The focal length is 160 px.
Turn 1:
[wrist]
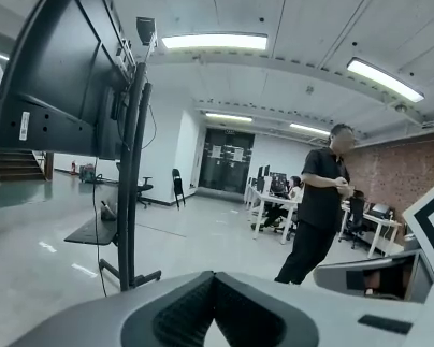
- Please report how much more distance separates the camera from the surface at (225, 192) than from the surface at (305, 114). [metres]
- 1.18 m.
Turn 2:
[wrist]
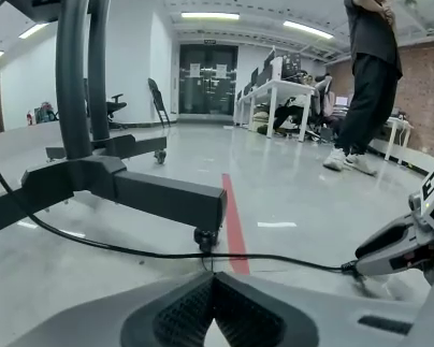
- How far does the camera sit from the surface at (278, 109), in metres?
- 2.67 m.
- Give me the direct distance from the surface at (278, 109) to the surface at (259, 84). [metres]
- 0.53 m.
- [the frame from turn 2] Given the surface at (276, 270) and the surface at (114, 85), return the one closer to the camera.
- The surface at (276, 270).
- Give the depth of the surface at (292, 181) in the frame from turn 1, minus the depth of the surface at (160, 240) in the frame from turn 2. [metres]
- 2.71 m.
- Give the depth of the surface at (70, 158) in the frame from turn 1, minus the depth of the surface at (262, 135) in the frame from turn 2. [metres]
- 1.58 m.
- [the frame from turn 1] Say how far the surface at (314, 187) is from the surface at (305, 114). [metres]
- 3.67 m.
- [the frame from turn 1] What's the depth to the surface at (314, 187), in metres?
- 1.15 m.
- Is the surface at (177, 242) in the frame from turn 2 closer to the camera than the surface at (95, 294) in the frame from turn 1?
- Yes.
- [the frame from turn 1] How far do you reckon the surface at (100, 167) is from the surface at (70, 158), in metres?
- 1.33 m.
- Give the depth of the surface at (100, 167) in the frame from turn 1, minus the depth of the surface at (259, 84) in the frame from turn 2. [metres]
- 1.28 m.
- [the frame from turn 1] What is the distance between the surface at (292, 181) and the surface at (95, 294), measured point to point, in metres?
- 3.27 m.
